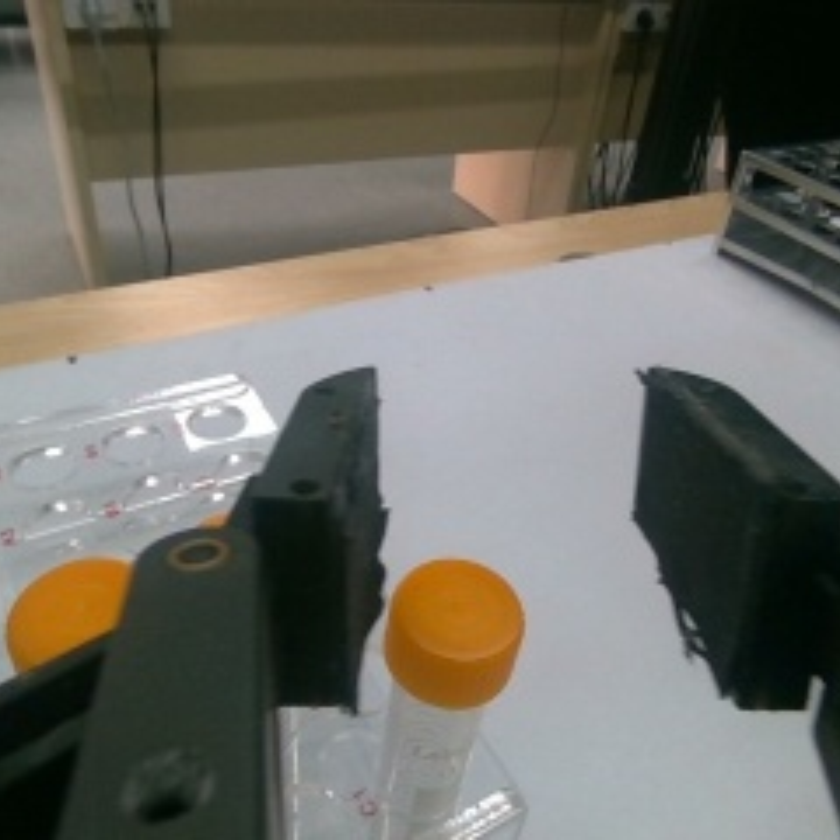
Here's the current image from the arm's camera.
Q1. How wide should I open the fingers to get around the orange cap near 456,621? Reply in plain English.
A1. The breadth of the orange cap near 456,621 is about 2.0cm.

